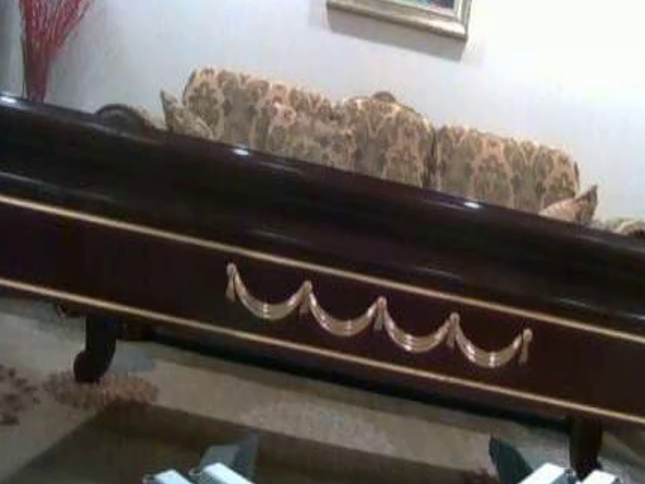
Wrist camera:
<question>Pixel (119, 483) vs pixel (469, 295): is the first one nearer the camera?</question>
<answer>No</answer>
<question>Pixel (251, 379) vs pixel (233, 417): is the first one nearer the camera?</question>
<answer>No</answer>
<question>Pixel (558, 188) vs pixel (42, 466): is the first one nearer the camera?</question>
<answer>No</answer>
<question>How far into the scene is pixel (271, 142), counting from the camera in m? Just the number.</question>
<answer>2.27</answer>
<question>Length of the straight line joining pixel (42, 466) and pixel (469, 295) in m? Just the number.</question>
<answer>0.86</answer>
